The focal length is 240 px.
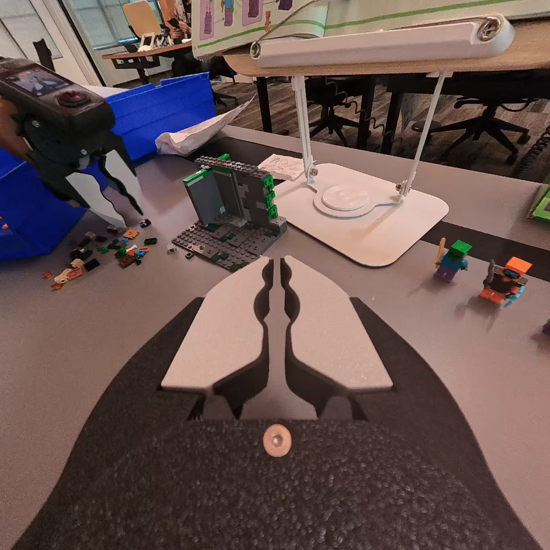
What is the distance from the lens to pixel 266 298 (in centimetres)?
10.0

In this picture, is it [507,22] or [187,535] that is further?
[507,22]

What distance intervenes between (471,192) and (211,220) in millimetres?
359

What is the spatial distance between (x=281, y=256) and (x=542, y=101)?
3.714 metres

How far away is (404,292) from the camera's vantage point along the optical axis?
228mm

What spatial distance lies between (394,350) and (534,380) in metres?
0.181

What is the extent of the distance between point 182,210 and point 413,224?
0.334 meters

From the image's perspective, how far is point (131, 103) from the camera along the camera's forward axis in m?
0.466

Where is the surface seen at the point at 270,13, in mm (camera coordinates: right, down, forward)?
(-4, -240, 216)

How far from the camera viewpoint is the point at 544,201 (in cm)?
25.1

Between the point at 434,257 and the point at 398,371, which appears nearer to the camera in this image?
the point at 398,371

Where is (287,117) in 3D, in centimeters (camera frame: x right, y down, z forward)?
(15.0, -196.0, 293.5)

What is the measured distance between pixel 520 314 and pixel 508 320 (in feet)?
0.048

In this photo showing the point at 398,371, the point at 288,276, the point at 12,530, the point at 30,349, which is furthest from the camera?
the point at 30,349

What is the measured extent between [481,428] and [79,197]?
443 millimetres

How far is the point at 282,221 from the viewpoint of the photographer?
0.302 m

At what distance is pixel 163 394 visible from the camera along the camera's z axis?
6.2 cm

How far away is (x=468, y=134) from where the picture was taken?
1.681m

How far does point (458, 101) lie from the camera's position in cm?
163.2

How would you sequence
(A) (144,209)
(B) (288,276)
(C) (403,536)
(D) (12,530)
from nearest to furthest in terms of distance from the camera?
1. (C) (403,536)
2. (B) (288,276)
3. (D) (12,530)
4. (A) (144,209)

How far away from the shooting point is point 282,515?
0.132 ft

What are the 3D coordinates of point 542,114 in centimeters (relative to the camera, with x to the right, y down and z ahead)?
(237.3, -142.6, 207.5)

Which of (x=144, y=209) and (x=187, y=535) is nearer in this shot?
(x=187, y=535)
